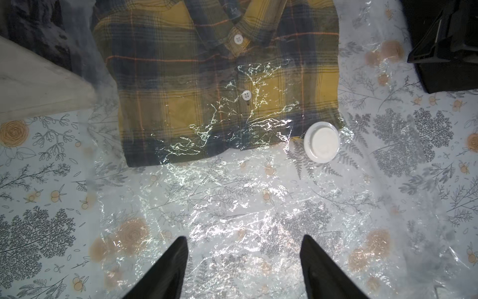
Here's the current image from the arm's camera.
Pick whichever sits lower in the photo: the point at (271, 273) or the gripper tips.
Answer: the point at (271, 273)
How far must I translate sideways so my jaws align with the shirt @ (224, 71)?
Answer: left by 21mm
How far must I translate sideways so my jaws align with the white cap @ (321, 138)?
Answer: right by 106mm
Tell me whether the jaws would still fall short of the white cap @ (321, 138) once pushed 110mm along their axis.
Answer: yes
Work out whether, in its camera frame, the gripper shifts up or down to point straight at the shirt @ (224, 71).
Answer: up
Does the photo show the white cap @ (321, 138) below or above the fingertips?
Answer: above
